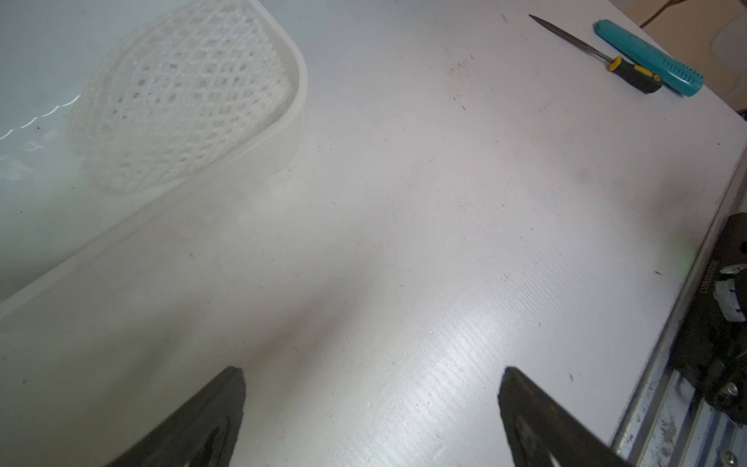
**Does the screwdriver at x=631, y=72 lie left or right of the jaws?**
right

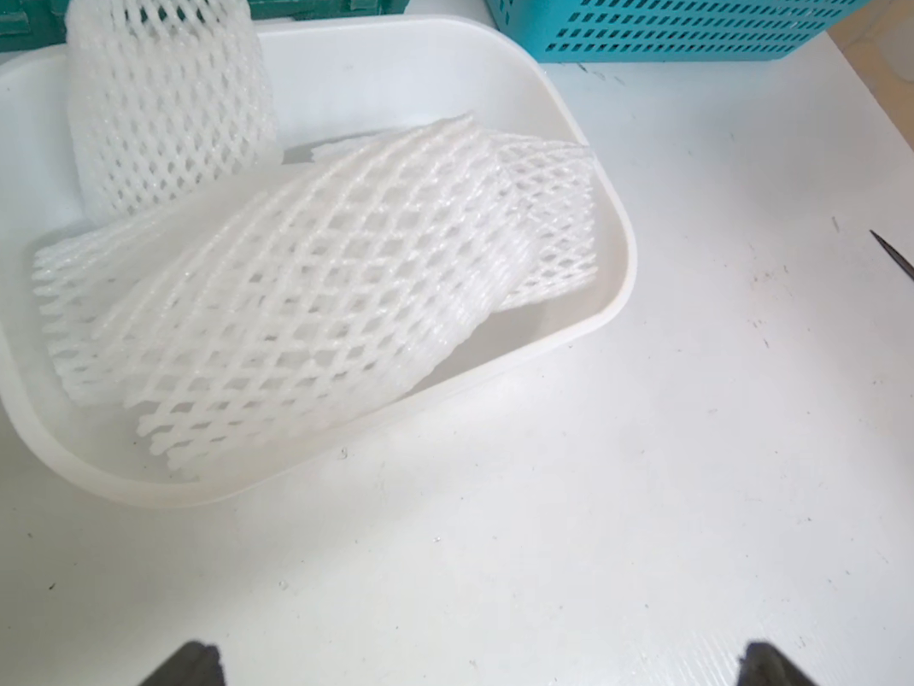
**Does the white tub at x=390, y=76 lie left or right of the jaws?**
left

